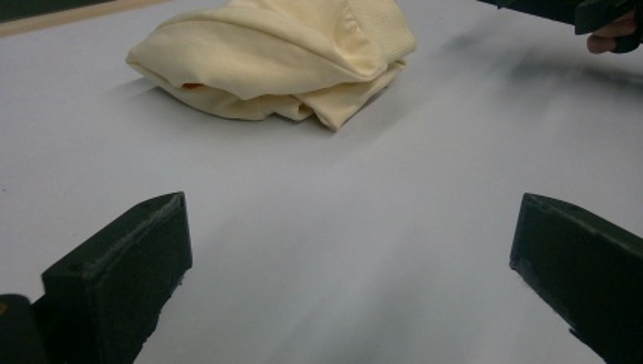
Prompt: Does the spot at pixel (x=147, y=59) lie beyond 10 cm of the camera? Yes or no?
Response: Yes.

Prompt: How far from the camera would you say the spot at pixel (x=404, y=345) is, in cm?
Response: 14.5 cm.

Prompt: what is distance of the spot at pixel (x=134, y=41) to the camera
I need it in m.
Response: 0.316 m.

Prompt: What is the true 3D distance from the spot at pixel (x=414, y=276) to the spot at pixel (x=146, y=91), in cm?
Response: 24.0 cm.

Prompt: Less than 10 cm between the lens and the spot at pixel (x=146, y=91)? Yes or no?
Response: No.

